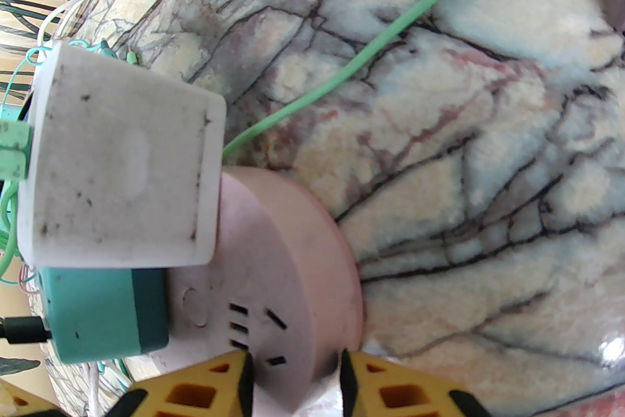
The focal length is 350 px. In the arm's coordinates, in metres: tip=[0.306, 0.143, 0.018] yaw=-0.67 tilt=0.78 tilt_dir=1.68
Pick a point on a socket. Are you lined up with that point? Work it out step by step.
Socket: at (293, 251)
Spot straight below the gripper: (309, 339)
Gap right in the image ~ -0.001 m
Gap up in the image ~ 0.027 m
Image right, in the arm's axes = (cos(yaw), sin(yaw)) = (cos(-0.67), sin(-0.67)) = (0.784, -0.621)
Image up, in the arm's axes = (-sin(yaw), cos(yaw)) = (0.621, 0.784)
Move = gap right * image right + gap up * image up = -0.001 * (0.784, -0.621) + 0.027 * (0.621, 0.784) = (0.016, 0.022) m
Target = tip + move = (0.306, 0.143) + (0.016, 0.022) = (0.322, 0.165) m
Length of the move = sqrt(0.016**2 + 0.022**2) = 0.027 m
Lined up (within 0.02 m)? 0.027 >= 0.02, so no
